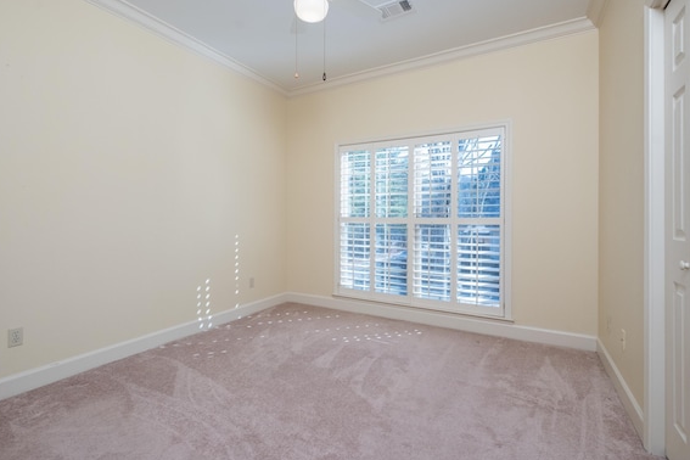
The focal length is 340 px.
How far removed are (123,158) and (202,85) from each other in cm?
114

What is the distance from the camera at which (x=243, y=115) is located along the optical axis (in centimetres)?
382

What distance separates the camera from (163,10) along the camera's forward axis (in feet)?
8.77

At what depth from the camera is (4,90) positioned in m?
2.02

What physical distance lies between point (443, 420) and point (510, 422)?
0.35 meters

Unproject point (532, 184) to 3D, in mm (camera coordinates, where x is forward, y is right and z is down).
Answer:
(3143, 1674, -413)

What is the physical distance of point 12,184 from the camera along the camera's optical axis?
2.07m

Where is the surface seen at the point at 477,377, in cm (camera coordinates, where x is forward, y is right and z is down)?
(247, 92, 102)

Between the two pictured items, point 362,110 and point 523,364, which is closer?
point 523,364

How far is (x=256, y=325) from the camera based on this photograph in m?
3.56

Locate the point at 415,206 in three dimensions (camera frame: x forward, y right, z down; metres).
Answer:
(3.67, 0.74, -0.26)

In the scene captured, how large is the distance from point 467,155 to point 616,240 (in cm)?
143

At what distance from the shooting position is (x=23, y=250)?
2136mm

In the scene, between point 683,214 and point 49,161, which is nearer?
point 683,214

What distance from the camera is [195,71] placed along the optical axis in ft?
10.6

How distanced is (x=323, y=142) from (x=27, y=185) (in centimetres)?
285

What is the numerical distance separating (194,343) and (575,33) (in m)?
4.23

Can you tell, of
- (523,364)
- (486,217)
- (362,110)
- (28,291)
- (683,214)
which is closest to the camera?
(683,214)

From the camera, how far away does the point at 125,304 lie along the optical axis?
2733 millimetres

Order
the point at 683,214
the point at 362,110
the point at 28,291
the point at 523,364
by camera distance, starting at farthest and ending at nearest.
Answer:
the point at 362,110 → the point at 523,364 → the point at 28,291 → the point at 683,214

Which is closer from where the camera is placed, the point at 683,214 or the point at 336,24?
the point at 683,214

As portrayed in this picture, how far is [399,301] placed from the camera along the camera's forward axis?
149 inches

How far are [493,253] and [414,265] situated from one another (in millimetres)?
790
